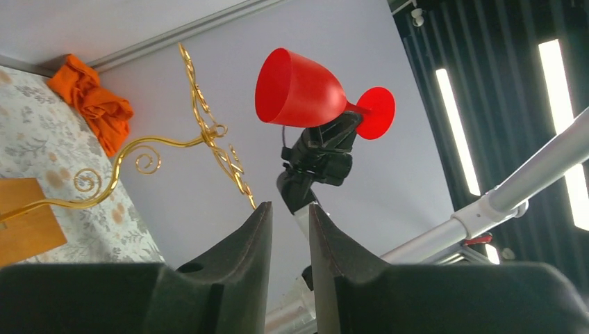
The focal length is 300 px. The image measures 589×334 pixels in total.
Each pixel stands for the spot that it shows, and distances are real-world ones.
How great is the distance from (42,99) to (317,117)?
65.0cm

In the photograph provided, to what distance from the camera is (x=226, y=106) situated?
91.5 centimetres

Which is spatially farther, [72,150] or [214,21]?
[214,21]

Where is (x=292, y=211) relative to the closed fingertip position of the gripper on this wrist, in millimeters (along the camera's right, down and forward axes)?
(-5, 65, 452)

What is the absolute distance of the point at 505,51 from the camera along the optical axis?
6.581 feet

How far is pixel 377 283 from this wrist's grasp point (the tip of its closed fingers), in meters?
0.109

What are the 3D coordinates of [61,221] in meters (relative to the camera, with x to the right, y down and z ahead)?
(-0.426, 0.093, 0.535)

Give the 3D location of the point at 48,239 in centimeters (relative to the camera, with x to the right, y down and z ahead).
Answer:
(-38.9, 10.9, 46.3)

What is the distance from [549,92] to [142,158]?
7.003 ft

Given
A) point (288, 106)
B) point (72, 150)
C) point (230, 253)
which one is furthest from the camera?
point (72, 150)

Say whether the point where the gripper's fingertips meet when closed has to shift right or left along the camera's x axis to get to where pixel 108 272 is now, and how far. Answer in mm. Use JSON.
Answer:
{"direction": "left", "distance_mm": 19}

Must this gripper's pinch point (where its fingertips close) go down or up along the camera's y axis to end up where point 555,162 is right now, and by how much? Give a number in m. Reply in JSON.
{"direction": "up", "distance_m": 0.023}

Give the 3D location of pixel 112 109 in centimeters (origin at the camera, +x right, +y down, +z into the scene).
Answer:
(-49.0, -16.1, 79.0)

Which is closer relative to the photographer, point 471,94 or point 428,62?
point 471,94

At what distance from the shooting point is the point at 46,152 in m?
0.577

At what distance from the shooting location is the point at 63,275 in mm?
33

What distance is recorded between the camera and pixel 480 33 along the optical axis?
2120mm

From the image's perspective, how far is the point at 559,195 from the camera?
2.058 metres

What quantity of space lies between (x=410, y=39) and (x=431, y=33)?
0.290 meters

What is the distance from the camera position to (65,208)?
560mm

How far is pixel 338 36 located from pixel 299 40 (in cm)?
12.7

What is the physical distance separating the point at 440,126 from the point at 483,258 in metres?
2.255

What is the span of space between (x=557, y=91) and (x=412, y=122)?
1.296 m

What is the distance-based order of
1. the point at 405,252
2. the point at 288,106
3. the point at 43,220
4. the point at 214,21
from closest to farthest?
the point at 405,252, the point at 288,106, the point at 43,220, the point at 214,21

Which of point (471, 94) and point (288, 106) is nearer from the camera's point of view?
point (288, 106)

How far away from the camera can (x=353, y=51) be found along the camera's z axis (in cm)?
94.5

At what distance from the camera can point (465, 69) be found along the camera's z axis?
7.831ft
